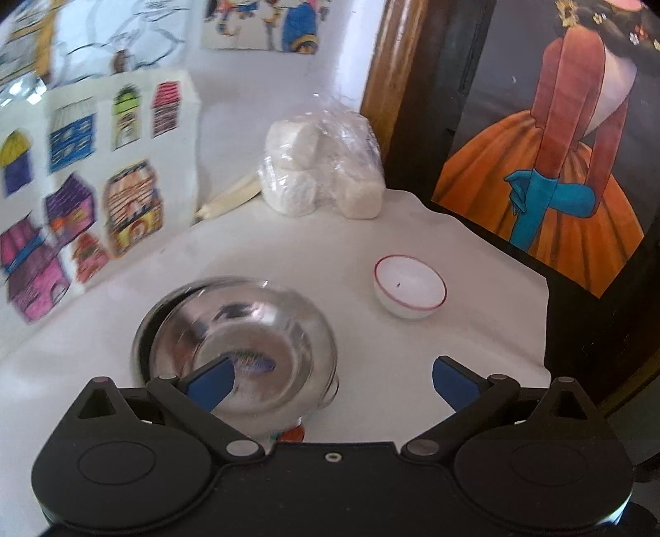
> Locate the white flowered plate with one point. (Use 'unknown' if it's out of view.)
unknown
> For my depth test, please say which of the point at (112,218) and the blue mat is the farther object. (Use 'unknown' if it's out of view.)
unknown
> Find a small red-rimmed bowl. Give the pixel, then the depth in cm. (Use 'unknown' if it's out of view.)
(410,286), 37cm
